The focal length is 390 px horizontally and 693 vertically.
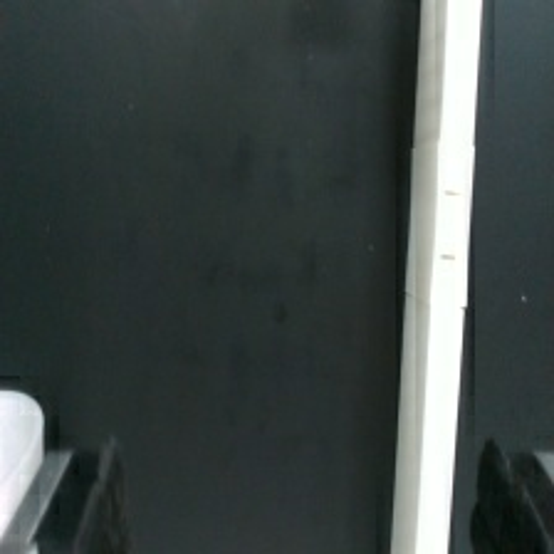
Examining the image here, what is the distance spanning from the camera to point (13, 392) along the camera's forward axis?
0.707ft

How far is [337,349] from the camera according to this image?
0.243 m

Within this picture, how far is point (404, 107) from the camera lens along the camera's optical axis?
0.242 m

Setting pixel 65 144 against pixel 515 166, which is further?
pixel 515 166

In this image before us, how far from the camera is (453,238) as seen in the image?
21.8 centimetres

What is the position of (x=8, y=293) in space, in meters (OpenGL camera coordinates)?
(-0.149, -0.006, -0.213)

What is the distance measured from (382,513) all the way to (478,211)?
126 mm

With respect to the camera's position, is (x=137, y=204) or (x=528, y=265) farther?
(x=528, y=265)

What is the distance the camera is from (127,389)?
225 millimetres

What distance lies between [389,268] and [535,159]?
0.351 ft

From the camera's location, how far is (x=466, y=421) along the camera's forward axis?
0.847 ft

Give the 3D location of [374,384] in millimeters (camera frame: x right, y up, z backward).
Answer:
(59, -40, -247)

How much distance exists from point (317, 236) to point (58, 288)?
148 mm

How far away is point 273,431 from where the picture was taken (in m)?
0.239

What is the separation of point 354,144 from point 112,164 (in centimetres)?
14.1

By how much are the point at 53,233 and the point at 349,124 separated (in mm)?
173

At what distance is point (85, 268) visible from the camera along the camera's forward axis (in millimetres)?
219

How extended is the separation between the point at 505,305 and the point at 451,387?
0.066m

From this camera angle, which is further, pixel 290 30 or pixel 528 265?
pixel 528 265

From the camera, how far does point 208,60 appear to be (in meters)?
0.223

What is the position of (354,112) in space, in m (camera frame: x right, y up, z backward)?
(0.045, 0.055, -0.237)
